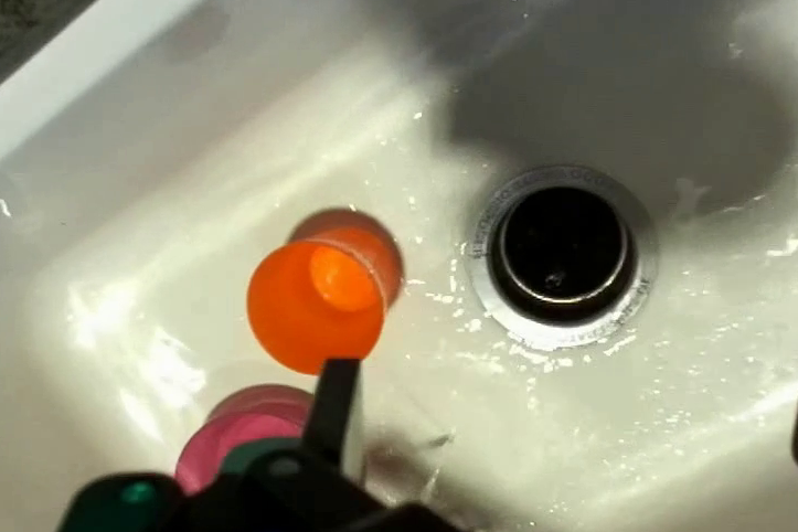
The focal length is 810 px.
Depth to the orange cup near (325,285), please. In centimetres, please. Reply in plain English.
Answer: From the viewpoint of this photo, the orange cup near (325,285) is 44.4 cm away.
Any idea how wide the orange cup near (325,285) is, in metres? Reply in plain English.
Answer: To grasp the orange cup near (325,285), the gripper must open about 0.072 m.
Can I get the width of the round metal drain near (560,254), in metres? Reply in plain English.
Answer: To grasp the round metal drain near (560,254), the gripper must open about 0.113 m.
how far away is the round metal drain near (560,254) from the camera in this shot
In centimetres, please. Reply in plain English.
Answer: The round metal drain near (560,254) has a depth from the camera of 50.0 cm.
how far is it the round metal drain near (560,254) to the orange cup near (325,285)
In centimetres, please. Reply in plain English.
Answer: The segment joining the round metal drain near (560,254) and the orange cup near (325,285) has a length of 15.0 cm.
